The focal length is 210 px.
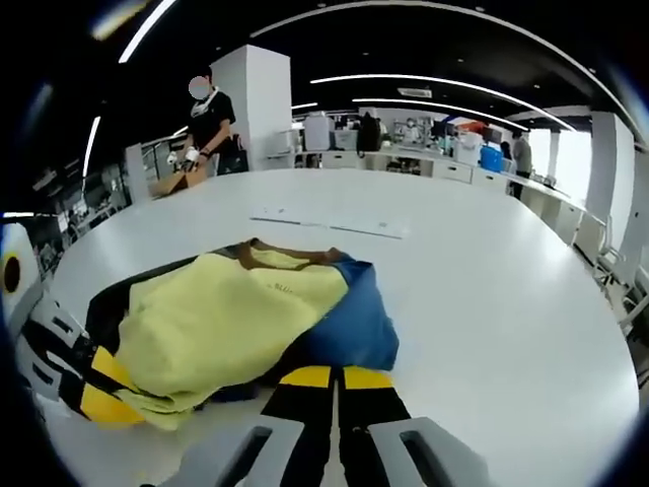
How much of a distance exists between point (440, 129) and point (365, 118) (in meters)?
3.939

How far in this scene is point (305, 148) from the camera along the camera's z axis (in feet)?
7.204

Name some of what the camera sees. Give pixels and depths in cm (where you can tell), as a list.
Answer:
- brown collar band (289,254)
- person (211,122)
- white counter (487,304): 18.2 cm

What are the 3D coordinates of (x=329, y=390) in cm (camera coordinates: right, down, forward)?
(-0.2, 5.4, 8.0)

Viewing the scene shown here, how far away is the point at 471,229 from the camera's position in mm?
334

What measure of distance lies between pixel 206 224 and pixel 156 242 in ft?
0.422

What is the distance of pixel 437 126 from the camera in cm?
424.4

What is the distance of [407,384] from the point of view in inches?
4.97

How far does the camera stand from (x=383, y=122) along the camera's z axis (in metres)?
4.874

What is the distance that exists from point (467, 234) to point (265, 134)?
2990 millimetres

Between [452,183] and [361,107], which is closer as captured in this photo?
[452,183]

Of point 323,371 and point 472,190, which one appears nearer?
point 323,371

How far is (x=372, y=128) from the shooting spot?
1.870 m

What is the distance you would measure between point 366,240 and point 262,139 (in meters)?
2.887

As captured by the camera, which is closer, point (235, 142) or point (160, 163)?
point (235, 142)

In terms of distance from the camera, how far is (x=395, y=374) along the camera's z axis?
0.134m

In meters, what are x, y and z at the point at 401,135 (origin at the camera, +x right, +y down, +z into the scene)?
(1.833, -3.447, 4.856)

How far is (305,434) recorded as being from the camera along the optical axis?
51 millimetres
